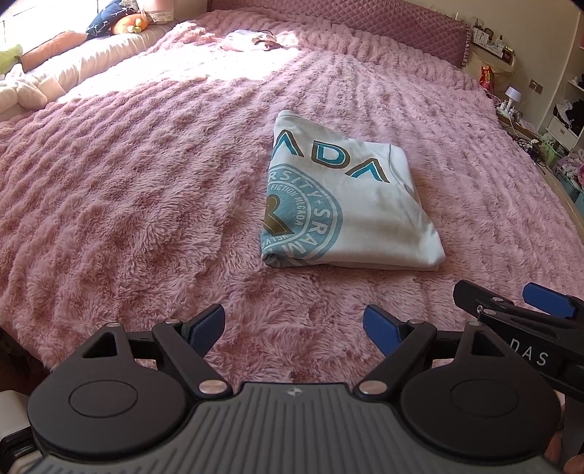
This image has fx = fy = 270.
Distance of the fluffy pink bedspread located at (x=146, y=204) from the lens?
35.3 centimeters

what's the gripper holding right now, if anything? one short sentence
The gripper isn't holding anything.

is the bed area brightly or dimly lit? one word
Brightly

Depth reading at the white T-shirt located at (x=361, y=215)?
34.4 centimeters

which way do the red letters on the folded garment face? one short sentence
The letters on the folded garment are dark teal or blue, not red.

